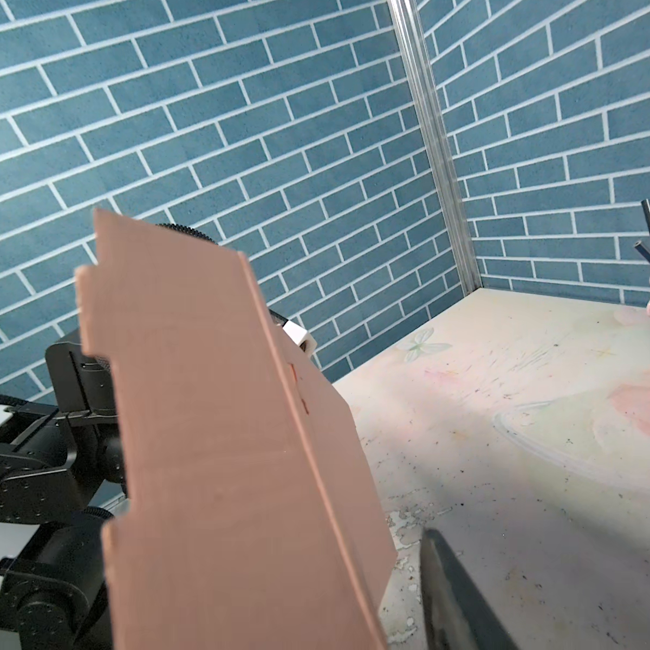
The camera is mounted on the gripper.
Distance, please: fingertips to the brown cardboard box @ x=250, y=556. Answer: That's about 1.3 in.
